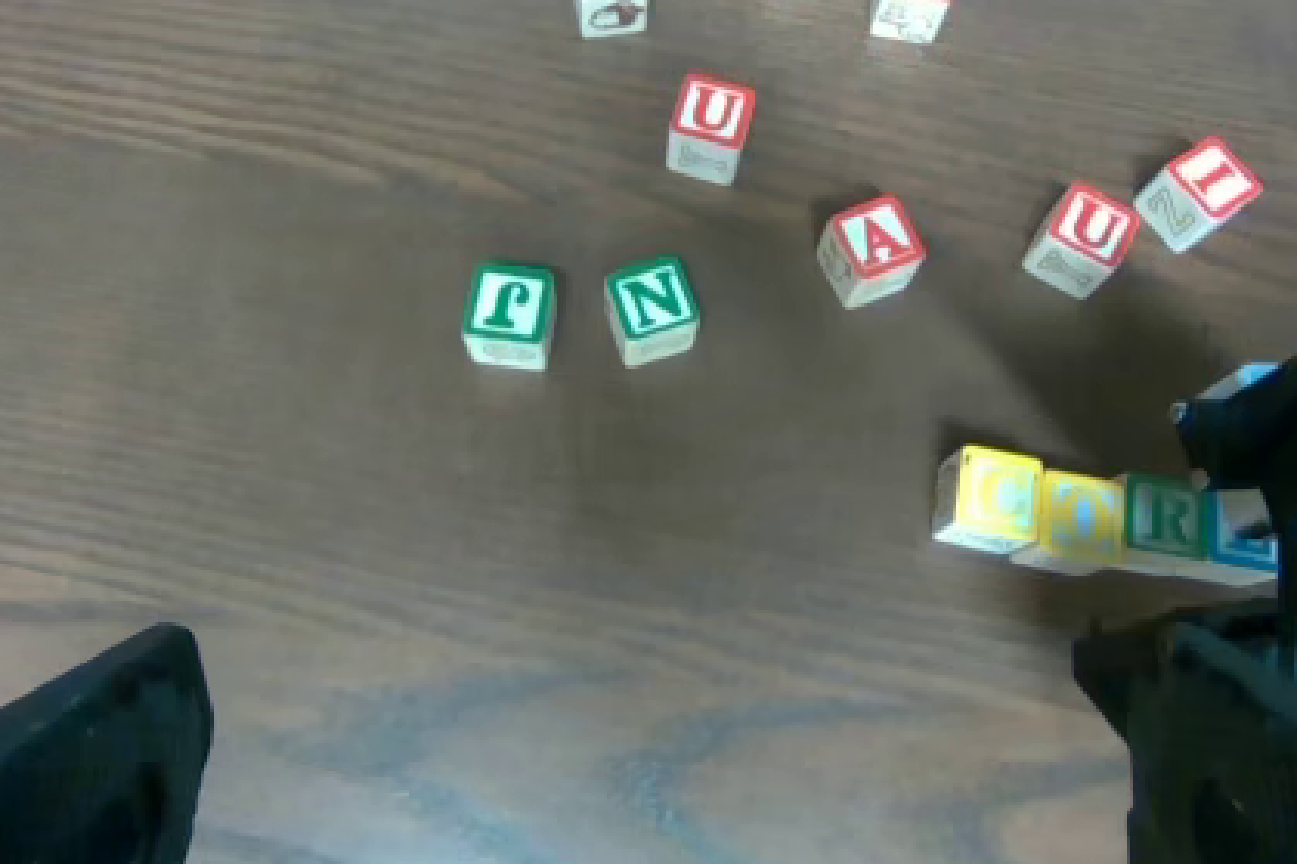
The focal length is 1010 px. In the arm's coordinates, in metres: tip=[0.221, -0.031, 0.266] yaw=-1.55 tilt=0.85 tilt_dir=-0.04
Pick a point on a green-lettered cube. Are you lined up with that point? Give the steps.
Green-lettered cube: at (509, 314)
Spot straight below the gripper: (605, 730)
Gap right in the image ≈ -0.040 m
Gap up in the image ≈ 0.143 m
Image right, in the arm's axes = (cos(yaw), sin(yaw)) = (cos(-1.55), sin(-1.55)) = (0.021, -1.000)
Image up, in the arm's axes = (-sin(yaw), cos(yaw)) = (1.000, 0.021)
Move = gap right × image right + gap up × image up = -0.040 × (0.021, -1.000) + 0.143 × (1.000, 0.021) = (0.142, 0.043) m
New position = tip + move = (0.221, -0.031) + (0.142, 0.043) = (0.363, 0.012) m
Length of the move = √(0.142² + 0.043²) = 0.148 m
Lined up (within 0.02 m)? 0.148 ≥ 0.02, so no
